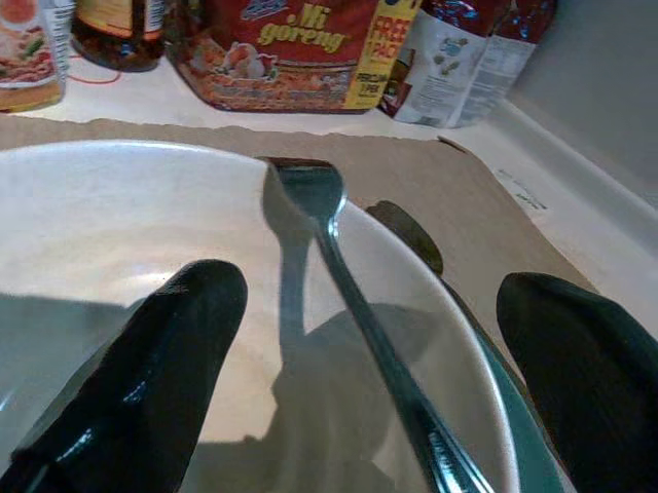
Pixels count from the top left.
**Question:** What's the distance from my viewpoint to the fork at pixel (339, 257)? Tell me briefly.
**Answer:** Depth: 149 millimeters.

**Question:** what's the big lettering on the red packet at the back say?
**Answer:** Mi goreng

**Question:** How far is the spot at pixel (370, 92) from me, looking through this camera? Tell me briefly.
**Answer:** Roughly 393 millimeters from the viewpoint.

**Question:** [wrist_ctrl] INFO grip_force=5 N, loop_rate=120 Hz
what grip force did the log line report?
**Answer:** 5 N

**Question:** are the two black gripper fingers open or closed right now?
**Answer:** open

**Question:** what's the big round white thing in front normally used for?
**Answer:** holding or serving food

